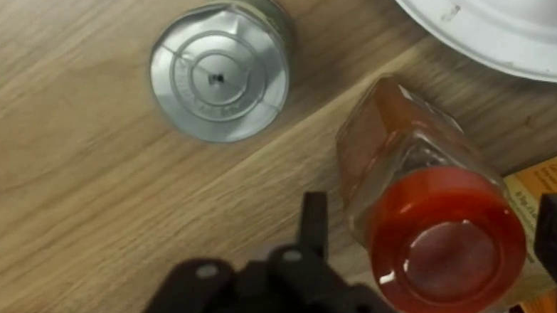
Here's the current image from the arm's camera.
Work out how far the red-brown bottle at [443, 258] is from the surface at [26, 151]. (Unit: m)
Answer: 0.199
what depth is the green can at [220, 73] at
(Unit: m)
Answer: 0.166
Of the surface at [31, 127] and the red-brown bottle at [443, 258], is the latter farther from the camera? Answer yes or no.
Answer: no
